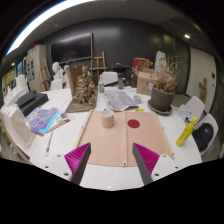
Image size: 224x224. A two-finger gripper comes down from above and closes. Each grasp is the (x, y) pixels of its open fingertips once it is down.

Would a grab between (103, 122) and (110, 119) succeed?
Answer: No

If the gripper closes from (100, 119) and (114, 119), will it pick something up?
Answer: Yes

